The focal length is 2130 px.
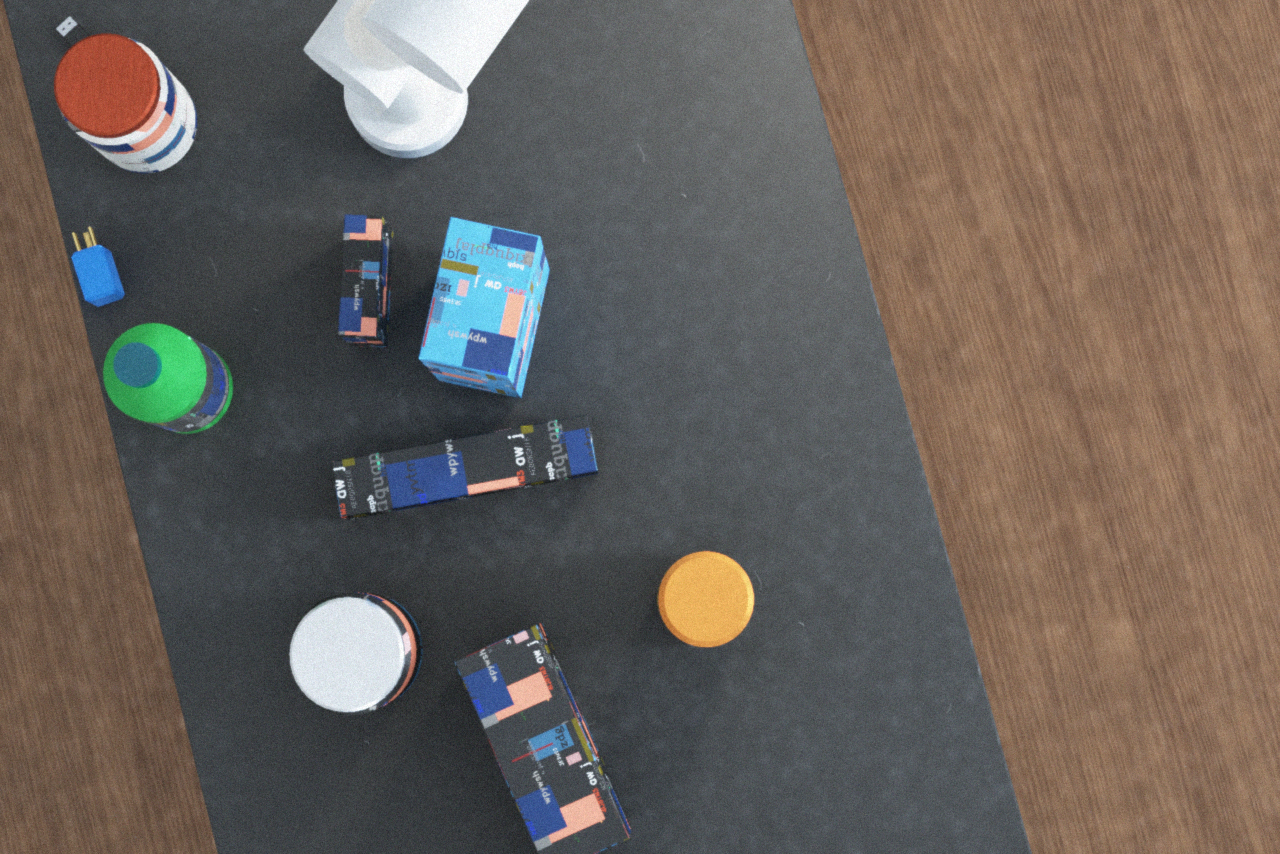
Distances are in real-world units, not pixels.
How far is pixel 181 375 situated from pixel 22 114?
892 mm

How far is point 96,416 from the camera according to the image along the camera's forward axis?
2.224m

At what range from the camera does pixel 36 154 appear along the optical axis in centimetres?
224.6

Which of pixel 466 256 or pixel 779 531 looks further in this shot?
pixel 779 531

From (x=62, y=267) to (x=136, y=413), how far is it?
810 mm

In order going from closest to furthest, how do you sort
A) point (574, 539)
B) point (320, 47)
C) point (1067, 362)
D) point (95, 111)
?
point (320, 47) < point (95, 111) < point (574, 539) < point (1067, 362)

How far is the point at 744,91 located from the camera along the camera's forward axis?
63.96 inches

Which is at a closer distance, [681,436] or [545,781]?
[545,781]

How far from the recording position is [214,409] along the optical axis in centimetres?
156.7

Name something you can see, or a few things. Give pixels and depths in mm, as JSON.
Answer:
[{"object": "bottle", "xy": [167, 379], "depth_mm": 1466}, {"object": "charger", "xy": [96, 272], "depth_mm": 1582}]

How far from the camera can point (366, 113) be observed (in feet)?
5.209

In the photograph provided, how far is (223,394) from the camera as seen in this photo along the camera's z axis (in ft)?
5.166

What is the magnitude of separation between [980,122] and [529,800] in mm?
1051

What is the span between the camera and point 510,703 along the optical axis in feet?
4.907

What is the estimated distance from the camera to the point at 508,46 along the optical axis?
1627 mm

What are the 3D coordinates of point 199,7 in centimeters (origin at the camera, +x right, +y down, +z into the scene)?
(-33.6, -32.0, 163.0)

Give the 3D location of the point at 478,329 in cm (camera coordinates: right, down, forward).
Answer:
(-11.0, -6.7, 145.6)

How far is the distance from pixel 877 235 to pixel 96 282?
93.1cm
